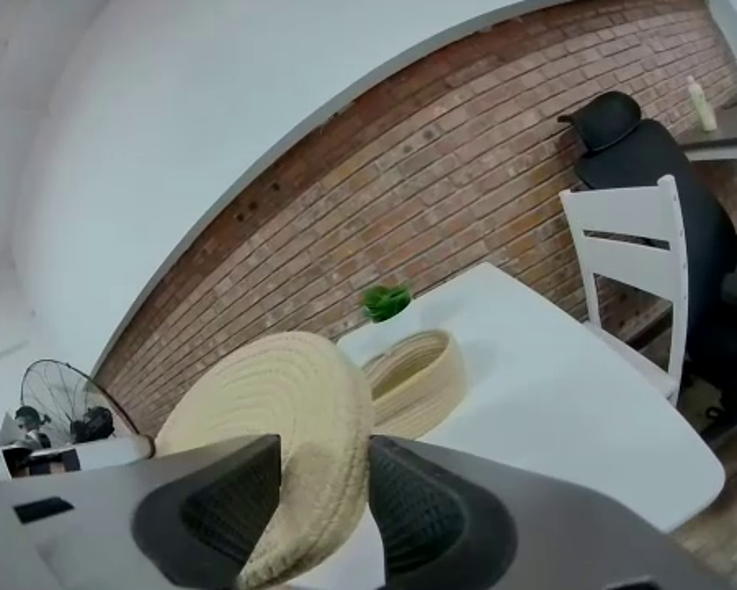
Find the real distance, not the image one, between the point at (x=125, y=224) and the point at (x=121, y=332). 79.4 centimeters.
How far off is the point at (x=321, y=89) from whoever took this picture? 63.7 centimeters.
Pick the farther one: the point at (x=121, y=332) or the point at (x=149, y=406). The point at (x=149, y=406).
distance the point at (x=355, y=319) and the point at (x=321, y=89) 80.2 centimeters.
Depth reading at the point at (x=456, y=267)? 87.5 centimeters.
